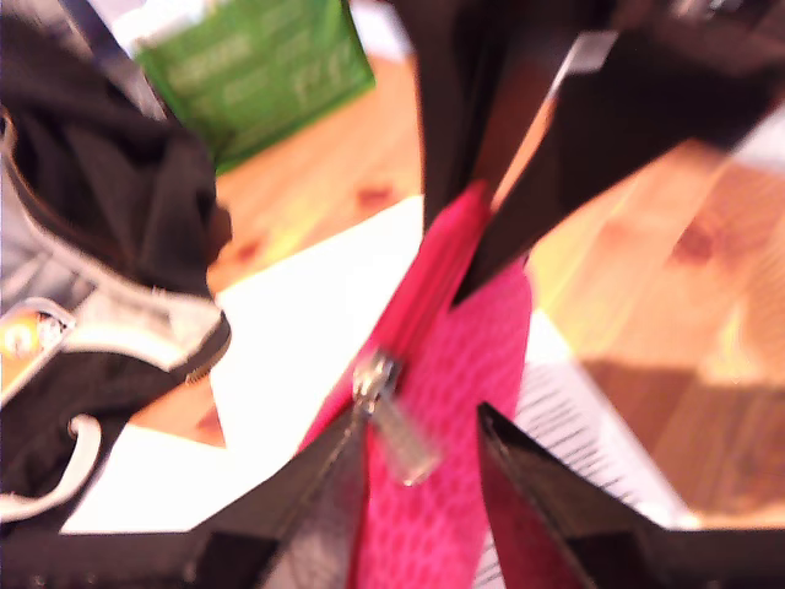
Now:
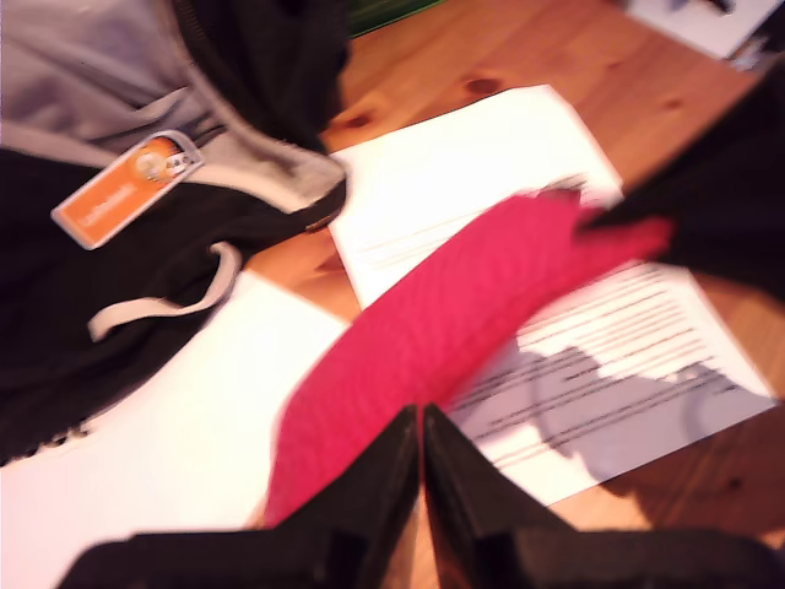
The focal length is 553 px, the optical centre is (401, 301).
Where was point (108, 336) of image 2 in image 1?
out of view
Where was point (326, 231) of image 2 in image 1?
[207, 379]
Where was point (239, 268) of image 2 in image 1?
[109, 440]
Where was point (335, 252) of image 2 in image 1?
[214, 404]
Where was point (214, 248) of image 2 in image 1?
[73, 425]
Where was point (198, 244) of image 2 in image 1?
[56, 424]
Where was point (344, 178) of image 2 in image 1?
[220, 321]
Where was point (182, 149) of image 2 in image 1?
[49, 316]
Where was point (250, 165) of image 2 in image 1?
[125, 320]
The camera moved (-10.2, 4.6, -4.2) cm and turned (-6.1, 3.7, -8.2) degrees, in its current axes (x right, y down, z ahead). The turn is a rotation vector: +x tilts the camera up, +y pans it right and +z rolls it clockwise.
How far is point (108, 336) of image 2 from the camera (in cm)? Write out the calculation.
In image 1: out of view, so can't triangulate
Depth by eye ≈ 34.9 cm
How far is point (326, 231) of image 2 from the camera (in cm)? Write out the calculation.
In image 1: (207, 379)
Lens distortion: small
Corrected for the turn = (207, 379) rotated by (6.1, -3.7, 8.2) degrees = (162, 290)
Parallax in x = 162 − 326 = -164 px
Pixels from centre = 162 − 401 = -239 px
Depth = (focal length × move right − pixels from centre × move ahead) ÷ parallax = (553 × (-10.2) − (-239) × (-4.2)) ÷ (-164) = (-5640.6 − 1003.8) ÷ (-164) = -6644.4 ÷ (-164) = 40.5 cm
